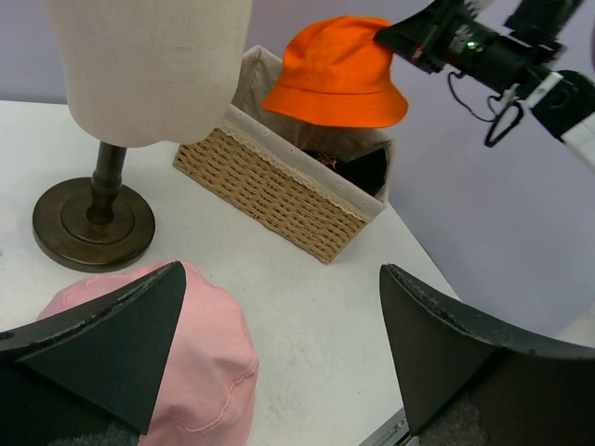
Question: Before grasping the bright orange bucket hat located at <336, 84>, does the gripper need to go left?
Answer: No.

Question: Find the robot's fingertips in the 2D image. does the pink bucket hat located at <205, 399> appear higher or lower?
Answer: Lower.

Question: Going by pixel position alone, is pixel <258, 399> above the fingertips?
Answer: No.

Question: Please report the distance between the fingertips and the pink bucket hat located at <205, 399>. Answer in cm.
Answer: Approximately 14.4 cm.

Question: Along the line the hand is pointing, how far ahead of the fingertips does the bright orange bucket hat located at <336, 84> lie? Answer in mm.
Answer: Approximately 414 mm.

